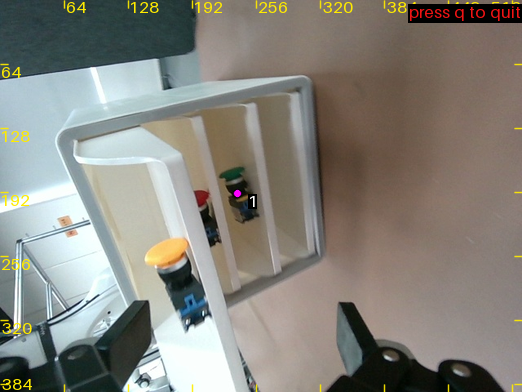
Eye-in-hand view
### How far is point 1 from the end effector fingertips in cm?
approx. 30.4 cm

